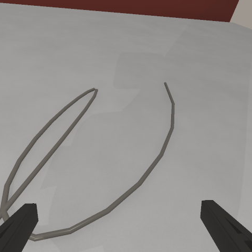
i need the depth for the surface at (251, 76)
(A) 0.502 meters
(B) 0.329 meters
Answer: B
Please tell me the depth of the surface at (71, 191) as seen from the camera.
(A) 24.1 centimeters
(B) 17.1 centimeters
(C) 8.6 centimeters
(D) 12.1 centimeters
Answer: D
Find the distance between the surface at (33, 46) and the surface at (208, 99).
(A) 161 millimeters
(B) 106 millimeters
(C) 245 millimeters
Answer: C
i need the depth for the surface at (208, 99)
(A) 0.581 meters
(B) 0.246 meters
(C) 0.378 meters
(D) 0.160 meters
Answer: B
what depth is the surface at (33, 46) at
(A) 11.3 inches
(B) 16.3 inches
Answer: A
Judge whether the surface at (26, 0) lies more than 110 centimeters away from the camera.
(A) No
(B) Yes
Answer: A
